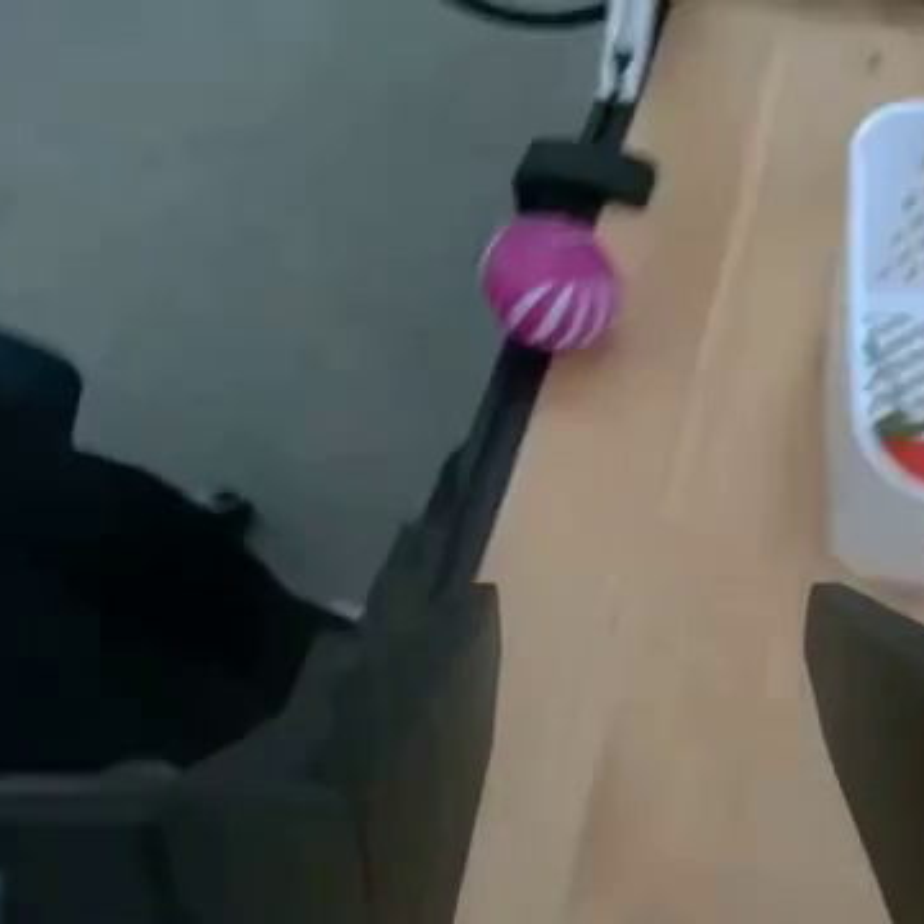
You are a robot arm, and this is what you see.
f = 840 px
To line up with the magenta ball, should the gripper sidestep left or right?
Left.
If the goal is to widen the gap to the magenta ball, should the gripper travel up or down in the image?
Down.
